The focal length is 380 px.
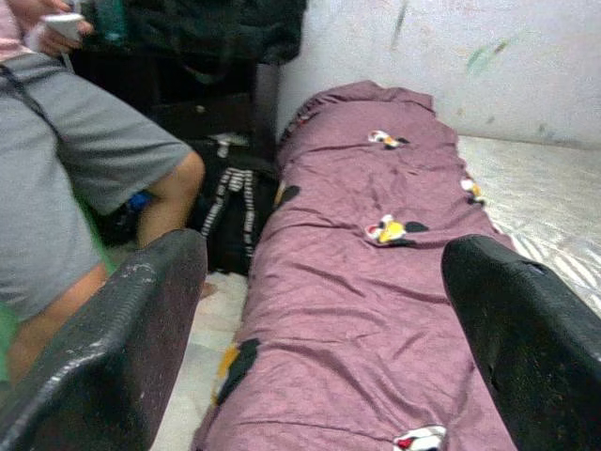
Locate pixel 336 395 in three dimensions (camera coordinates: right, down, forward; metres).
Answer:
(0.041, 0.204, 0.457)

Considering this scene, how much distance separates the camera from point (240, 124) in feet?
3.676

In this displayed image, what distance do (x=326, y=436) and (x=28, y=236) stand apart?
0.463 meters

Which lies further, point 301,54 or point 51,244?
point 301,54

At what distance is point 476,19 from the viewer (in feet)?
4.062

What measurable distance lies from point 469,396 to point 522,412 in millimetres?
421

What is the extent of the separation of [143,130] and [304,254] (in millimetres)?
442

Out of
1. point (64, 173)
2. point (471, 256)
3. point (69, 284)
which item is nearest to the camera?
point (471, 256)

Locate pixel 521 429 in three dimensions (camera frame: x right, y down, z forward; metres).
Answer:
(0.039, 0.037, 0.069)

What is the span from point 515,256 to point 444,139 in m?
1.213

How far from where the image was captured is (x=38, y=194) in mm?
562

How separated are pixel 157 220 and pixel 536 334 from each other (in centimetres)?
92.7

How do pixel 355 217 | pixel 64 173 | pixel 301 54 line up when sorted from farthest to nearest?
pixel 301 54, pixel 355 217, pixel 64 173

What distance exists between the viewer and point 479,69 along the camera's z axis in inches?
51.52

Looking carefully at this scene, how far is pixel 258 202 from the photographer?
3.772 ft

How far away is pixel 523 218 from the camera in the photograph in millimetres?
903

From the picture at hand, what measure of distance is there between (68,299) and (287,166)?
2.181ft

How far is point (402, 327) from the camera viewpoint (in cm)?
54.9

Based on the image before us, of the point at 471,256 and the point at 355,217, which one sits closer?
the point at 471,256

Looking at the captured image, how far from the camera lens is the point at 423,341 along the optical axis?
0.533 metres

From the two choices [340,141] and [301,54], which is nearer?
[340,141]

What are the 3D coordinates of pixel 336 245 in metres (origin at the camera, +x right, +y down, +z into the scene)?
(0.064, 0.040, 0.722)

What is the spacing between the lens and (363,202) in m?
0.864
